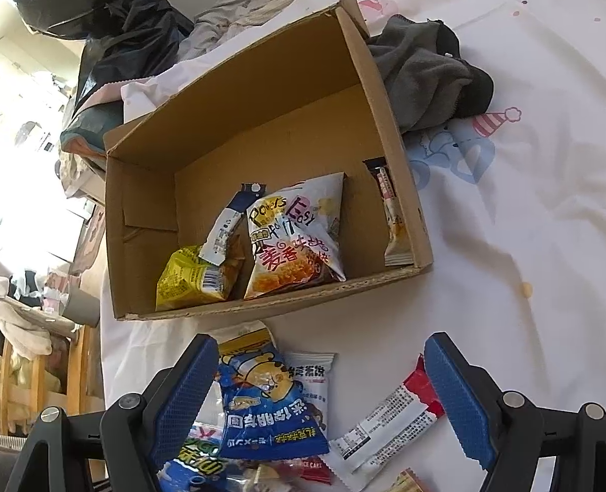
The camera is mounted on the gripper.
Would you say the yellow bag at pixel (192, 277) sits under 10 cm away from the camera? Yes or no?
no
Which one is closer up, the slim bar at pixel (391, 211) or the cardboard box at pixel (141, 222)?
the slim bar
Along the viewing direction, how far away is the dark-blue bag at pixel (268, 408)? No need to be exact.
~19 cm
The white-and-red bar at pixel (389, 424) and the grey garment at pixel (429, 70): which one is nearer to the camera?
the white-and-red bar
distance camera the surface at (335, 18)
No need to be exact.
~17 cm
